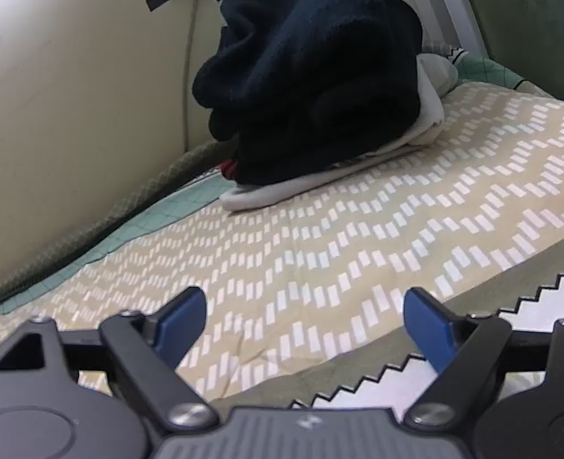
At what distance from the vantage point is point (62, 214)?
49.9 cm

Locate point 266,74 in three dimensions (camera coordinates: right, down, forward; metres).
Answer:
(-0.011, -0.104, 0.269)

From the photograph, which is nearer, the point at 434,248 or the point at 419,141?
the point at 434,248

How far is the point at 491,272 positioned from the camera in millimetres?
154

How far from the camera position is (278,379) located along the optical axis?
0.528 feet

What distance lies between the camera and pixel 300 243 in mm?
258

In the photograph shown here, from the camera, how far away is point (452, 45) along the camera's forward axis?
45.3 centimetres

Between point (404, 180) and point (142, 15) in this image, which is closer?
point (404, 180)

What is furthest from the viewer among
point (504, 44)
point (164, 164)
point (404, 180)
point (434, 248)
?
point (164, 164)

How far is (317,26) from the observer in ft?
0.83

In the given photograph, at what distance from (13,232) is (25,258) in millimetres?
39

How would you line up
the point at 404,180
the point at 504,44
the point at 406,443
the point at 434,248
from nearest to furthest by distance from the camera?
the point at 406,443
the point at 434,248
the point at 404,180
the point at 504,44

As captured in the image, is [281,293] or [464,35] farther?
[464,35]

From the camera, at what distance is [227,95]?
287 mm

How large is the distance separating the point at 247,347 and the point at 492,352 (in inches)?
5.29

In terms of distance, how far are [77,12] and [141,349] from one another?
0.52 metres

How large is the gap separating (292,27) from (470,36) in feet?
0.92

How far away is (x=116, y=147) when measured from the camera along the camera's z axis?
49.6 centimetres

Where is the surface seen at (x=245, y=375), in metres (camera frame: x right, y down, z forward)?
(-0.017, 0.064, 0.173)

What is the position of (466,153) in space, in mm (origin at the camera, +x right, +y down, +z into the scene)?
(121, -50, 253)

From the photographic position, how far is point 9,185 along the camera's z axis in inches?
18.40

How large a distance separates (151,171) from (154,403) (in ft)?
1.60

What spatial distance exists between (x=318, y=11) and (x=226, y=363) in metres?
0.23
